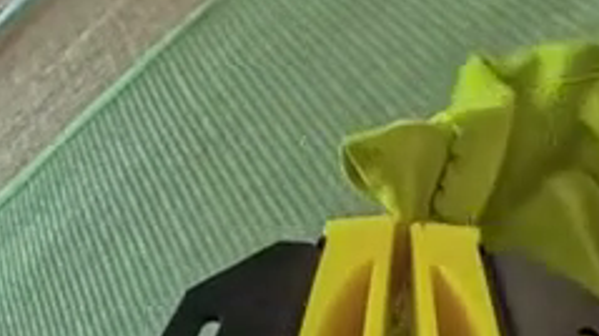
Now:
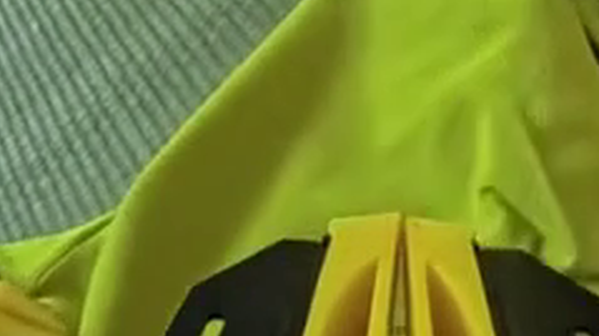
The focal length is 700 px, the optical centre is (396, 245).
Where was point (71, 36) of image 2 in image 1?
[262, 214]
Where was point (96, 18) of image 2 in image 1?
[282, 199]
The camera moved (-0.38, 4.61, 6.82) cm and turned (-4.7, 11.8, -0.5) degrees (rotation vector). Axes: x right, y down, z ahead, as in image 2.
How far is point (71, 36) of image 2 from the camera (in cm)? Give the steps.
Match in image 1: (262, 214)
Lens distortion: too large to triangulate
Estimated depth: about 29.4 cm
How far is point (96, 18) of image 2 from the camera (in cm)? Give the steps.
Match in image 1: (282, 199)
Lens distortion: too large to triangulate
Estimated depth: about 29.4 cm
